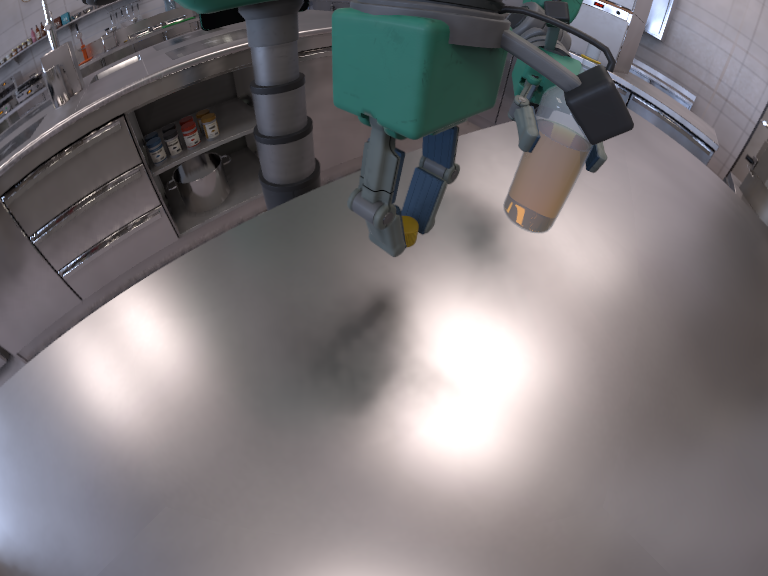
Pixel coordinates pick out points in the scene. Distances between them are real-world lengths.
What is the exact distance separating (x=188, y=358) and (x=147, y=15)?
677.8cm

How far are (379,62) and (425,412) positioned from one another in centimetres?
19.7

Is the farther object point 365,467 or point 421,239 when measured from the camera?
point 421,239

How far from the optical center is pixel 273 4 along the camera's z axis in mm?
394

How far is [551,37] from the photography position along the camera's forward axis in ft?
0.751

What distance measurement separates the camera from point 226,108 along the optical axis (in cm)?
139.0

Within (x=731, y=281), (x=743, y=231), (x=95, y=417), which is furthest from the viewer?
(x=743, y=231)

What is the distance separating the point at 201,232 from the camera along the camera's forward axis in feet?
4.610

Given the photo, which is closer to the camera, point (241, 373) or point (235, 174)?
point (241, 373)

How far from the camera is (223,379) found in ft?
0.669

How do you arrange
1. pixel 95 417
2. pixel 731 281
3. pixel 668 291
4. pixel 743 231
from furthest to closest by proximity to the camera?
pixel 743 231, pixel 731 281, pixel 668 291, pixel 95 417

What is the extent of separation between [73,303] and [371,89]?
1724 mm

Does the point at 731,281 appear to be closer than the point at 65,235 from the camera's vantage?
Yes

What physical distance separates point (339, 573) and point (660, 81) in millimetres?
4641

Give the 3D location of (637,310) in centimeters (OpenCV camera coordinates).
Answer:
(26.0, 2.3, 26.0)

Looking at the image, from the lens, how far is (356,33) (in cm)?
9.8

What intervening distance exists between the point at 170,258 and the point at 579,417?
169.4cm

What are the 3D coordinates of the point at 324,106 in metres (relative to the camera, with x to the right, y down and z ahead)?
(-0.281, -0.858, 1.347)

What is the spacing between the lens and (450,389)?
0.212 m

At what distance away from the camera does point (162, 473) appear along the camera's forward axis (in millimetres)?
157

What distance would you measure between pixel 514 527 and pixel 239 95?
6.524 ft

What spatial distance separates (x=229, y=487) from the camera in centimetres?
16.1

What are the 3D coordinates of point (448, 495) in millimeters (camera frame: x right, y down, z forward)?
(40, 128, 169)
